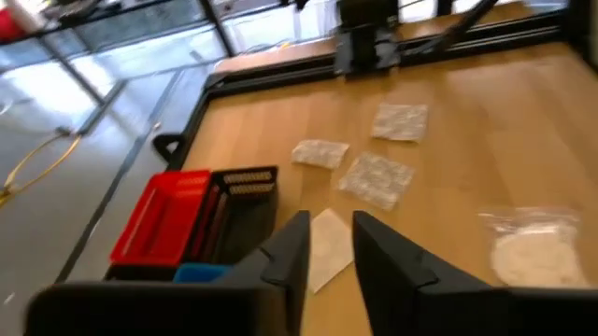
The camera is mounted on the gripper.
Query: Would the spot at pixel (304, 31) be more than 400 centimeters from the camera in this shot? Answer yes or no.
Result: No.
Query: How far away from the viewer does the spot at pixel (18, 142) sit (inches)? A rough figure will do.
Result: 102
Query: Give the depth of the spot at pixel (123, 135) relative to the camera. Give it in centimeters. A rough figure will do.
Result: 225
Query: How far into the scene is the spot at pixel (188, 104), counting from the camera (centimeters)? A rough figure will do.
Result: 230
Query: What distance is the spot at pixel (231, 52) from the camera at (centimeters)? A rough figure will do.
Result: 214
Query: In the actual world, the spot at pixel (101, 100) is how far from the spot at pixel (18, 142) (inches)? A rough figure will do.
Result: 32
